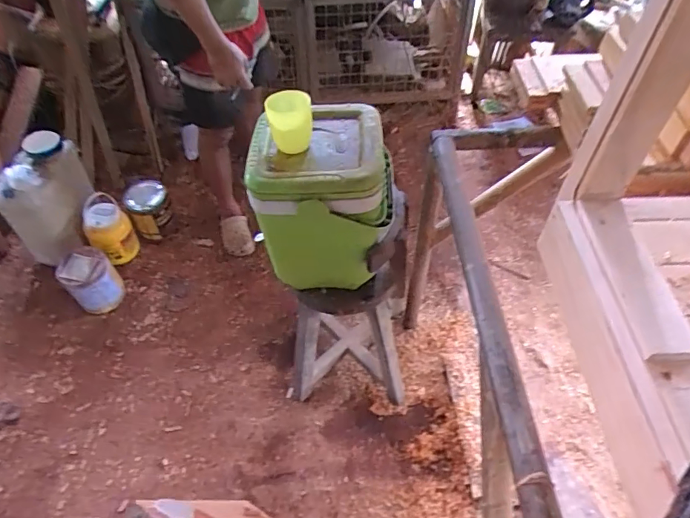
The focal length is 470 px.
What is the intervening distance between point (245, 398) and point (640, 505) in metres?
1.22

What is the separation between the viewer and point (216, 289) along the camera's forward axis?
1818mm

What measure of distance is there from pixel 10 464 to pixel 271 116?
1351 mm

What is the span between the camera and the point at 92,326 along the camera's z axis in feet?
5.60

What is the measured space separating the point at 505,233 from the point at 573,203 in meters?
1.47

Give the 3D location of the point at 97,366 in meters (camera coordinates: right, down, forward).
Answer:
(-0.853, 0.372, 1.614)

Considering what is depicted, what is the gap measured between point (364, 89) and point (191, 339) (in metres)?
1.44

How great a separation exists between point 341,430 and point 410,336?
399mm

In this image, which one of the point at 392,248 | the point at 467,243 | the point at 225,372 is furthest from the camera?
the point at 225,372

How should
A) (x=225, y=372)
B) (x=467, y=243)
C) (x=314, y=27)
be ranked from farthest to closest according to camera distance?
(x=314, y=27) → (x=225, y=372) → (x=467, y=243)

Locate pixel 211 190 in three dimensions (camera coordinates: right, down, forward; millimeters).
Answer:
(-580, -297, 2027)

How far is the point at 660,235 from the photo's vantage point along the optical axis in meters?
0.65

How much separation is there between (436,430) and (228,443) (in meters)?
0.64

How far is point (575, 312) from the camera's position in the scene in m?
0.61

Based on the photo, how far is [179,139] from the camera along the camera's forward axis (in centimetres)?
205.5

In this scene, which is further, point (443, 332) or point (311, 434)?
point (443, 332)

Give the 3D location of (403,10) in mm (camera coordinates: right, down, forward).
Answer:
(297, -1248, 2355)

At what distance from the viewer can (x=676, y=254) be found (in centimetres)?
62.4

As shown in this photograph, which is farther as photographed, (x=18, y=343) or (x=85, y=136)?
(x=85, y=136)

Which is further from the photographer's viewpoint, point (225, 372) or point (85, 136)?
point (85, 136)

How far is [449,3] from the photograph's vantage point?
2499 mm

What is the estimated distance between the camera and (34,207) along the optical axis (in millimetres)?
1557

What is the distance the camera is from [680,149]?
760 mm
